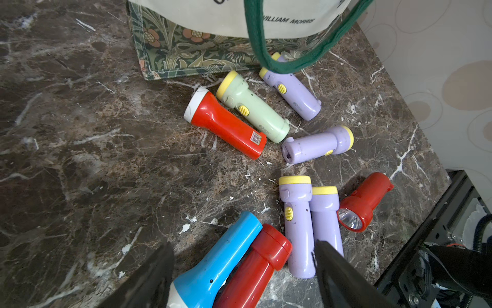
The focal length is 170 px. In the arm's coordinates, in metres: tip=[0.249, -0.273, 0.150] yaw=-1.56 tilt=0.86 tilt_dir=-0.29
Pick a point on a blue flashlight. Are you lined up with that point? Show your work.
Blue flashlight: at (218, 260)
Where the gripper would land if lowered straight down: (207, 233)
Error right in the image: about 0.009 m
Error up in the image: about -0.024 m
Image right, in the arm's axes = (cos(yaw), sin(yaw)) = (cos(-1.56), sin(-1.56)) = (0.011, -1.000)
Image up, in the arm's axes = (-sin(yaw), cos(yaw)) = (1.000, 0.011)
Move = error right * image right + error up * image up = 0.009 * (0.011, -1.000) + (-0.024) * (1.000, 0.011) = (-0.024, -0.009) m
Target = tip + move = (0.249, -0.273) + (-0.024, -0.009) = (0.225, -0.282) m
Length of the move = sqrt((-0.024)^2 + (-0.009)^2) = 0.026 m
Lined up (within 0.02 m)? 0.026 >= 0.02, so no
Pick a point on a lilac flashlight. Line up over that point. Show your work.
Lilac flashlight: at (292, 93)
Where the gripper would land if lowered straight down: (207, 233)
Error right in the image: about 0.127 m
Error up in the image: about 0.209 m
Image right, in the arm's axes = (cos(yaw), sin(yaw)) = (cos(-1.56), sin(-1.56)) = (0.011, -1.000)
Image up, in the arm's axes = (-sin(yaw), cos(yaw)) = (1.000, 0.011)
Move = error right * image right + error up * image up = 0.127 * (0.011, -1.000) + 0.209 * (1.000, 0.011) = (0.210, -0.125) m
Target = tip + move = (0.249, -0.273) + (0.210, -0.125) = (0.459, -0.398) m
Length of the move = sqrt(0.210^2 + (-0.125)^2) = 0.244 m
Lined up to begin with (within 0.02 m)? 0.244 >= 0.02, so no
